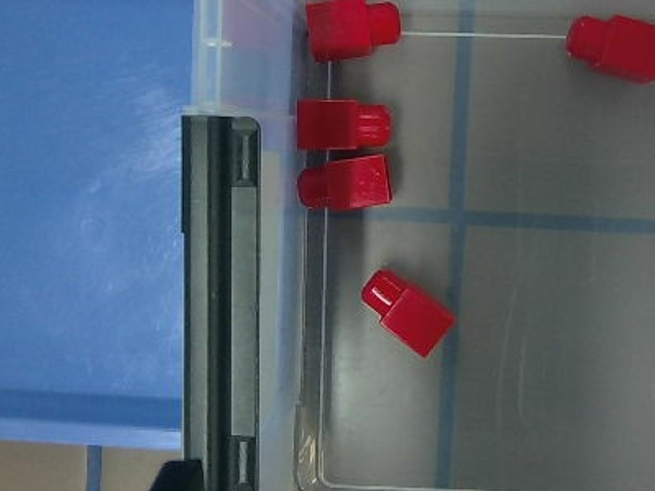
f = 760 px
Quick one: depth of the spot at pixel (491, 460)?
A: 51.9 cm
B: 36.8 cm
A
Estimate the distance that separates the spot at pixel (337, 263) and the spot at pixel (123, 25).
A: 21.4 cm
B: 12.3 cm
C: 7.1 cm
A
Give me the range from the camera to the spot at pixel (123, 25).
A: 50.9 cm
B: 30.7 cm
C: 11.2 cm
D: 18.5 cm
A
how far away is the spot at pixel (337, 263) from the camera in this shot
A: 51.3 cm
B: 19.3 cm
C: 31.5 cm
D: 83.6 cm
A
